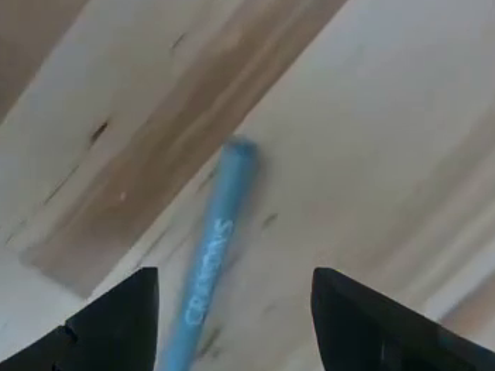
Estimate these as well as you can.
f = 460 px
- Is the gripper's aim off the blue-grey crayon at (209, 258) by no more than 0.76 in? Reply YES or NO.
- YES.
